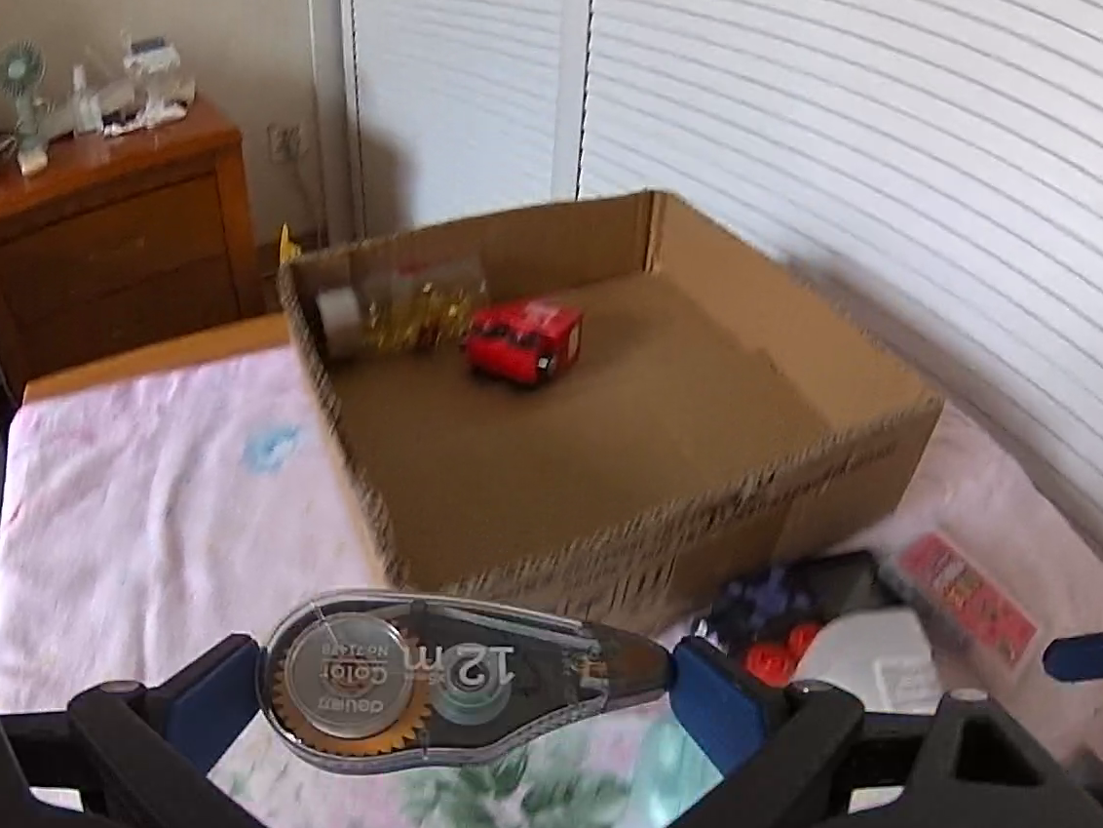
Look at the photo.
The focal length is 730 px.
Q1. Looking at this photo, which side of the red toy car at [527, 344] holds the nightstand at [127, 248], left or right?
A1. Left

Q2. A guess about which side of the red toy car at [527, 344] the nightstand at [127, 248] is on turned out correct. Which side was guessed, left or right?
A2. Left

